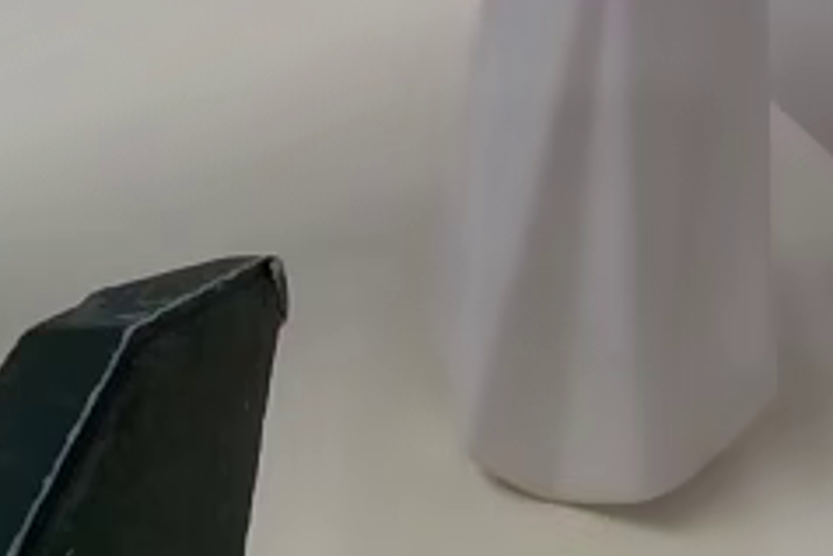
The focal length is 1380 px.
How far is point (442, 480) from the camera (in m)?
0.320
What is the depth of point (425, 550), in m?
0.305
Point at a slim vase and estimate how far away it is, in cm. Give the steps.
Pixel: (614, 229)
Endpoints: (470, 146), (768, 146)
Span in pixels = 768 - 470 = 298 px
Actual span ≈ 6.0 cm
Distance from the camera = focal length · actual span / span in pixels = 1380 · 6.0 / 298 = 27.8 cm
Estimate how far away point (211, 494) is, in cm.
8.7
